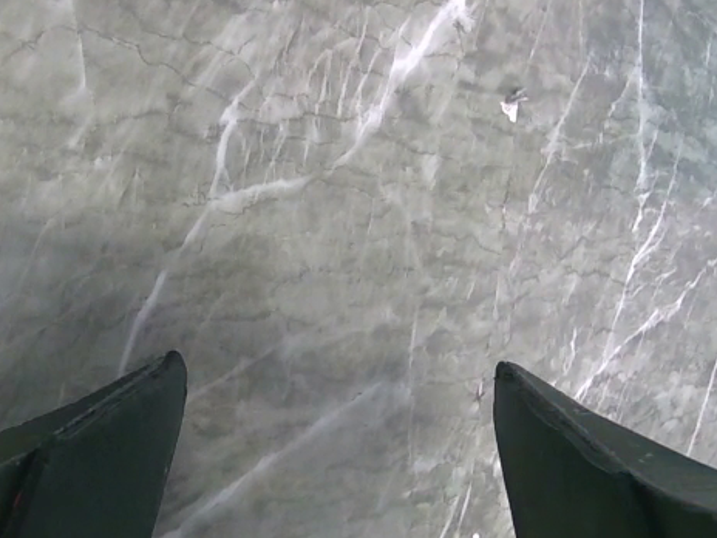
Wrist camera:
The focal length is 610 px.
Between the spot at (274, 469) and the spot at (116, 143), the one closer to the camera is the spot at (116, 143).
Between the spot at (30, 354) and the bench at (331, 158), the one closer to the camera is the spot at (30, 354).
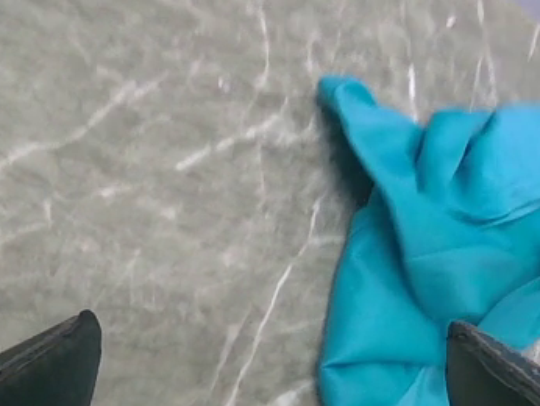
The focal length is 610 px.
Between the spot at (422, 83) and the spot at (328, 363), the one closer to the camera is the spot at (328, 363).
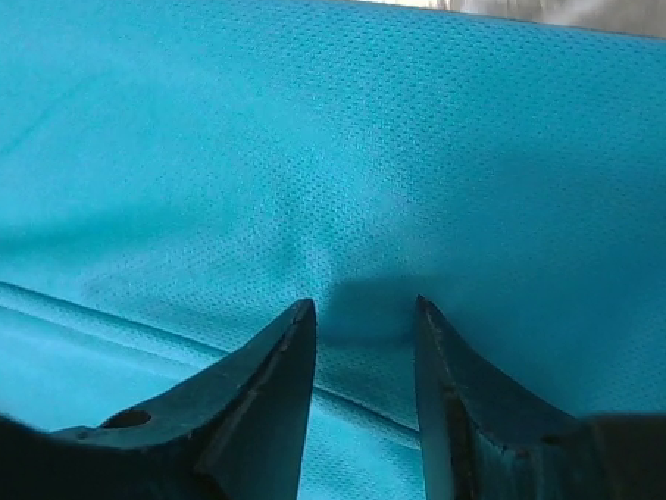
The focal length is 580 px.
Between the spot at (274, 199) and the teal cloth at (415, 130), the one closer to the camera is the teal cloth at (415, 130).
